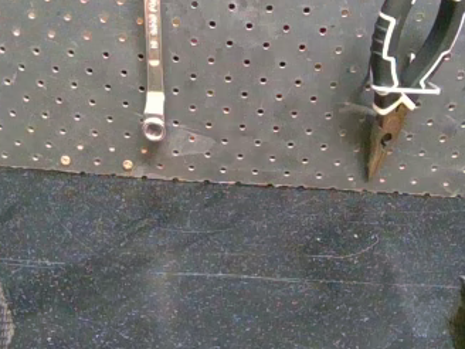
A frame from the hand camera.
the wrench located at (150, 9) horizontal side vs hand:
left
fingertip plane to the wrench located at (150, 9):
24 centimetres
